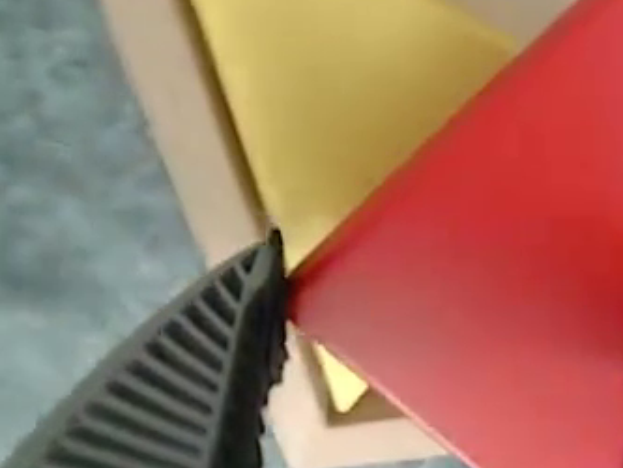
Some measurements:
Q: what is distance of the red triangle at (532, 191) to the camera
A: approximately 4.1 in
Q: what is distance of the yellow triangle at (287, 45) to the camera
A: approximately 4.5 in
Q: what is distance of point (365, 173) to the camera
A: approximately 4.9 in
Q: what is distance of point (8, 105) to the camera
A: approximately 5.4 in
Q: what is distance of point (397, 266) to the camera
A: approximately 4.3 in
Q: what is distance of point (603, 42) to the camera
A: approximately 3.7 in
